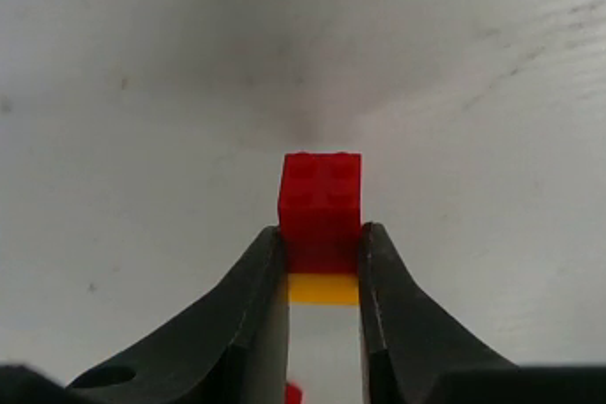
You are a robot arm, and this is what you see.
I'm curious how long the red lego @ (318, 203) is. I need it in inches. A rough figure will do. Just the number.
Answer: 1
What depth does the camera see the red lego @ (318, 203) at (inches)? A rough figure will do. Just the number.
Answer: 5
